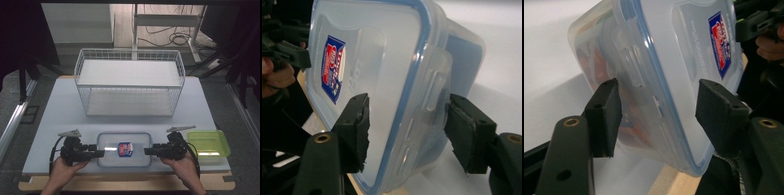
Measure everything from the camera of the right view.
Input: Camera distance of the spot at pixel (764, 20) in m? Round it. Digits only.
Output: 0.20
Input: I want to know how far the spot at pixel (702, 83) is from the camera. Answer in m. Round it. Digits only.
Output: 0.10
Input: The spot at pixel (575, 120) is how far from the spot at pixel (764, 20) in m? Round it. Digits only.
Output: 0.22
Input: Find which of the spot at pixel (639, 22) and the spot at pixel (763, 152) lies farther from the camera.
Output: spot at pixel (639, 22)
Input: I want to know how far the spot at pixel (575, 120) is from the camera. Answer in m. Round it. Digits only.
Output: 0.07
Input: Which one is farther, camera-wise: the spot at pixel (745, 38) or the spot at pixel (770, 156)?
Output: spot at pixel (745, 38)
